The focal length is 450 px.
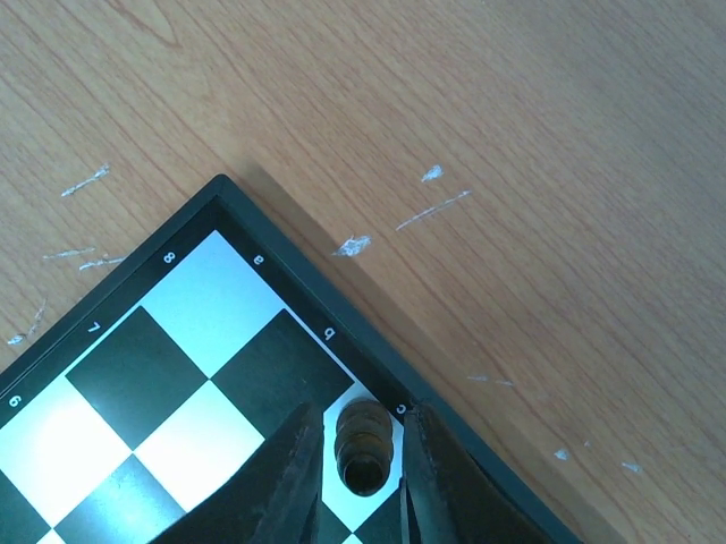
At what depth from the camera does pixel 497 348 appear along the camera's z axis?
153 millimetres

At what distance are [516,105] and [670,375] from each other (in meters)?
0.109

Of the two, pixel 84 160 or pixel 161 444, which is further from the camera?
pixel 84 160

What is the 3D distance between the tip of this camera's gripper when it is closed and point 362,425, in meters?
0.020

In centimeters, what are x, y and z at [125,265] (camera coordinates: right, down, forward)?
(-7.5, -0.2, 13.9)

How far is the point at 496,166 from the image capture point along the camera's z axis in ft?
0.518

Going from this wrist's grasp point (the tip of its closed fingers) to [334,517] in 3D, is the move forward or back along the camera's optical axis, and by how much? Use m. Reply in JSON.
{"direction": "forward", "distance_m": 0.037}

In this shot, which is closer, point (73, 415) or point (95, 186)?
point (73, 415)

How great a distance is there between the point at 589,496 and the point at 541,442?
24mm

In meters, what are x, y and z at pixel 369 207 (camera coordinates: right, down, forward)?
(0.002, -0.022, 0.156)

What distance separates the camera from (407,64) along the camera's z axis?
161mm

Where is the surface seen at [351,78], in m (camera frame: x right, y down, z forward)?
(-0.005, -0.070, 0.160)

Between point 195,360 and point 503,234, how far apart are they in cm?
11.0

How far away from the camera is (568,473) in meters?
0.150

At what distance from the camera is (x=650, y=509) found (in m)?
0.149

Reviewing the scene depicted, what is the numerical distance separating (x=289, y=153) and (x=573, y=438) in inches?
5.49

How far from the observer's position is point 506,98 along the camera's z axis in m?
0.160

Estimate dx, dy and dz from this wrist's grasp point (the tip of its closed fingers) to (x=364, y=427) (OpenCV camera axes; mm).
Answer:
(-1, 6, 17)

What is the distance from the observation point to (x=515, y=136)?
15.9cm

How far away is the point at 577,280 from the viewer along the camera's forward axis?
0.509 feet

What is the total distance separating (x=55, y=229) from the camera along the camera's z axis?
155 millimetres

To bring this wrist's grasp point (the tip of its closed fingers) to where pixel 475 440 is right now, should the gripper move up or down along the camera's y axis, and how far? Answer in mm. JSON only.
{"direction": "down", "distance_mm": 18}

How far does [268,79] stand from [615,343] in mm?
155

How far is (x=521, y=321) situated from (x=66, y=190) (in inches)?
6.55
